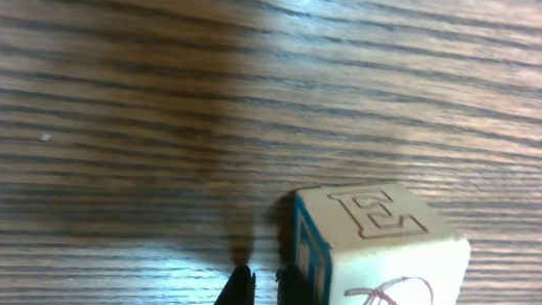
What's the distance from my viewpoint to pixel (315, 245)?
The camera is 7.5 centimeters from pixel (315, 245).
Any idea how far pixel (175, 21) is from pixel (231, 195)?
Approximately 4.4 centimeters.
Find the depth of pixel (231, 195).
About 8.9 centimeters from the camera.
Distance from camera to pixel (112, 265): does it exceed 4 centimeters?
yes
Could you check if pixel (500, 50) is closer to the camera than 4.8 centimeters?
no
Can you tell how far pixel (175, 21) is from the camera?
The camera is 7.2 centimeters from pixel (175, 21).
